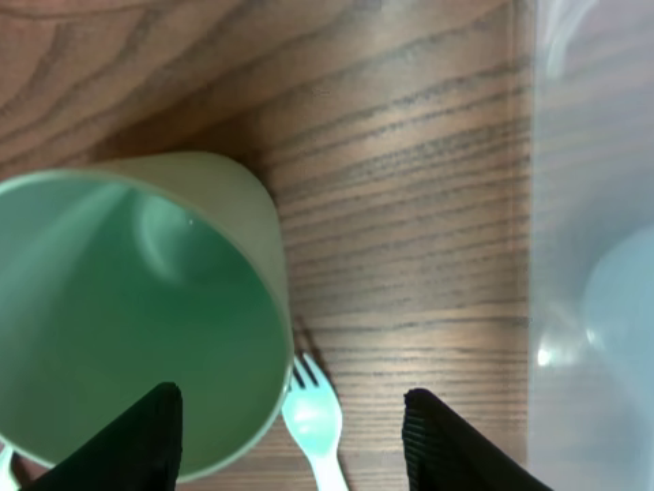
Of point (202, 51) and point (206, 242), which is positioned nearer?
point (202, 51)

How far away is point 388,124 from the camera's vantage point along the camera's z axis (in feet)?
0.506

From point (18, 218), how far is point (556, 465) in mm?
232

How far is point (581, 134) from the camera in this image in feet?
0.508

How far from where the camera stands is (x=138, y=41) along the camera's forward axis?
0.474 ft

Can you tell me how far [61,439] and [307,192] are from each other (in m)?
0.106

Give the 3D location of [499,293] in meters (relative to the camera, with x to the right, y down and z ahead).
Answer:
(0.067, 0.019, 0.176)

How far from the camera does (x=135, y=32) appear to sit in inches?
5.64

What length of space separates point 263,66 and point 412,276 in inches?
3.70

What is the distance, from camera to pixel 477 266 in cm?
17.2

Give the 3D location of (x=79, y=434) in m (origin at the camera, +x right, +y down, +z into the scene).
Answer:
(-0.062, 0.048, 0.107)

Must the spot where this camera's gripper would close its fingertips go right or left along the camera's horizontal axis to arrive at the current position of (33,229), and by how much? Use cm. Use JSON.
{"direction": "left", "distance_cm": 6.6}

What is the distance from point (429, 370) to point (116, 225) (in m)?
0.137

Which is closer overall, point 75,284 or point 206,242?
point 75,284

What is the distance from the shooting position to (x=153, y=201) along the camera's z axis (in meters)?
0.161

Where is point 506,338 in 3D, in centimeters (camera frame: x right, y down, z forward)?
(7.2, 3.8, 18.3)

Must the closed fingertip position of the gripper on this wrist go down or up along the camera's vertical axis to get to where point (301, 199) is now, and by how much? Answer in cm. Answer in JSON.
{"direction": "up", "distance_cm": 5.1}

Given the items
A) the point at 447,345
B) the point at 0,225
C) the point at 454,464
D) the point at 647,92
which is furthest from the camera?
the point at 447,345

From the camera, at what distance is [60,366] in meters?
0.115

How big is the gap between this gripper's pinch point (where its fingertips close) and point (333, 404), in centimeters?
10.2

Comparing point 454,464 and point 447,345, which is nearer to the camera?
point 454,464

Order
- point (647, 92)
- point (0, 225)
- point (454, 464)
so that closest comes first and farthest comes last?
point (454, 464), point (0, 225), point (647, 92)

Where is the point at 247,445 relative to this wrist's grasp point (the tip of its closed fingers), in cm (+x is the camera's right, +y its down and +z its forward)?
(-1.0, 1.0, 0.1)

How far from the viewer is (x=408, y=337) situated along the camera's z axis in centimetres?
18.4

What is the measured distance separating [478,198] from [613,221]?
0.049 m

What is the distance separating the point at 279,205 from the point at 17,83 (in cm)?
10.3

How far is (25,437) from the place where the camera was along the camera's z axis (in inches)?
3.90
